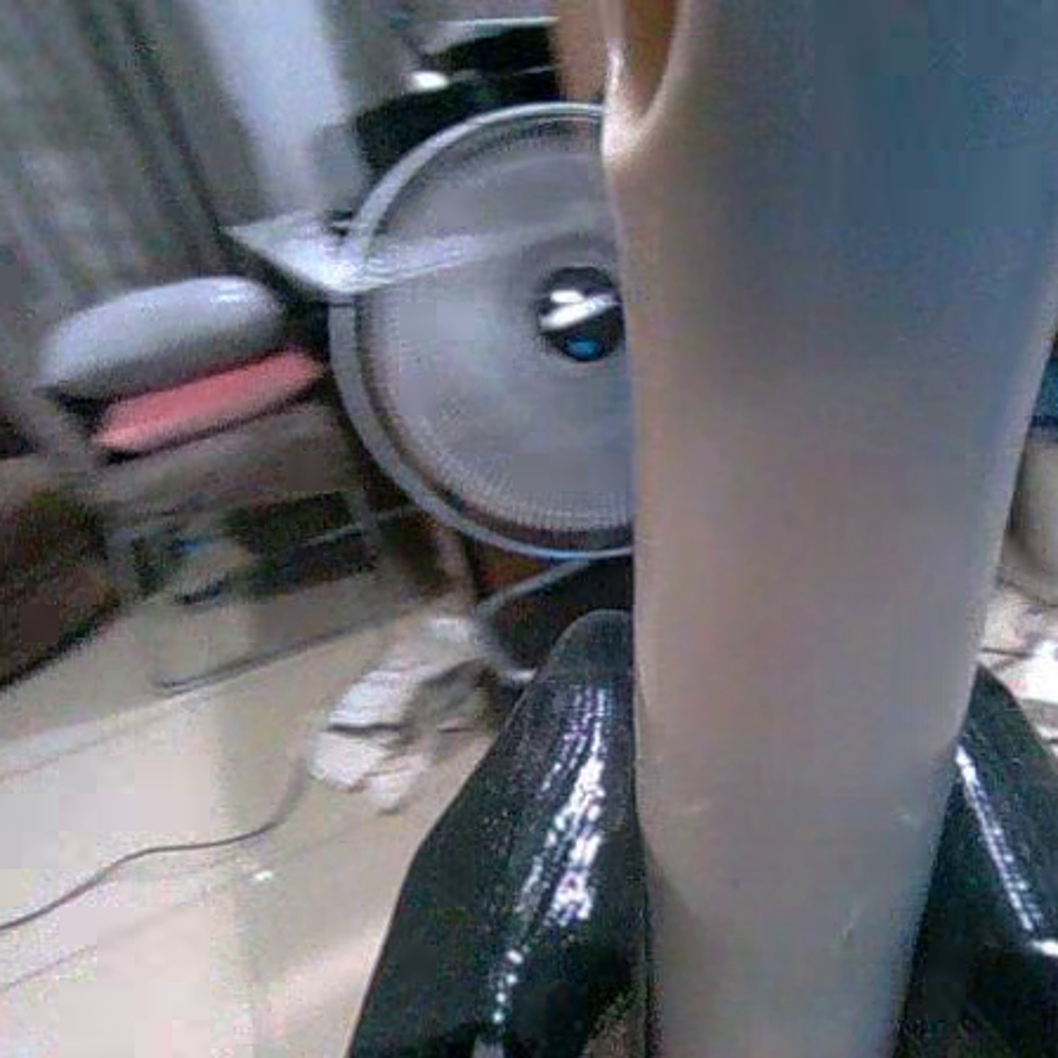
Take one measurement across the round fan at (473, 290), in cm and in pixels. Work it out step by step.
Real size ≈ 38.7 cm
Edges: (459, 126), (497, 544)
Apparent size = √((497 − 459)² + (544 − 126)²) = 420 px
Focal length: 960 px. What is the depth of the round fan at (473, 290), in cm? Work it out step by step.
Distance from the camera = focal length × real size / apparent size = 960 × 38.7 / 420 = 88.5 cm
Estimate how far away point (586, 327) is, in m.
0.871
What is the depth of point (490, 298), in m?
0.870
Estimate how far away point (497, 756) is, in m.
0.070
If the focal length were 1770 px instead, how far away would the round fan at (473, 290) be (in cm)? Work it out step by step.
Distance from the camera = focal length × real size / apparent size = 1770 × 38.7 / 420 = 163.1 cm
